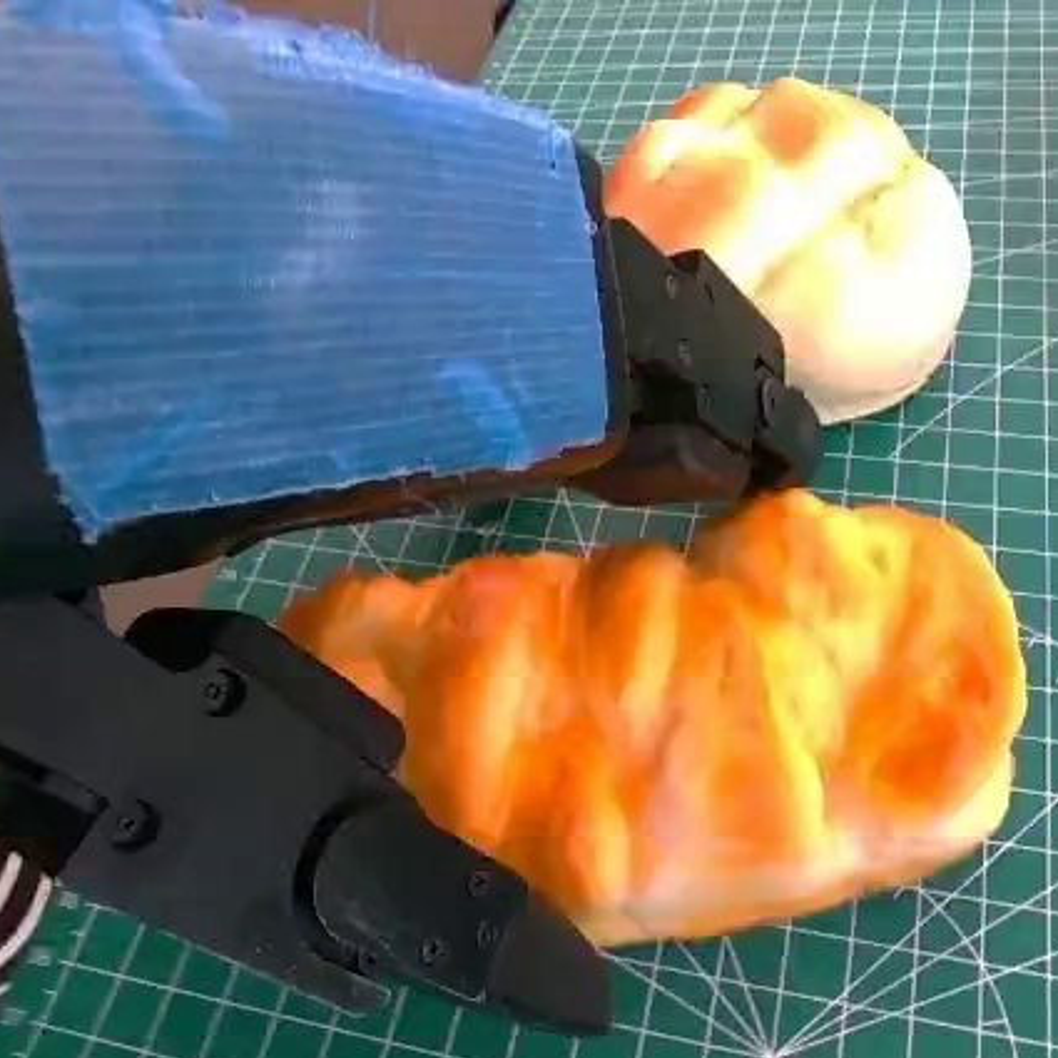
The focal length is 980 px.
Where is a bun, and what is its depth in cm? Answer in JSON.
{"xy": [815, 222], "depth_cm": 17.4}
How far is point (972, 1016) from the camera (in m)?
0.139
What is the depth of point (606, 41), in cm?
29.1
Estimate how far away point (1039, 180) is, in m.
0.233
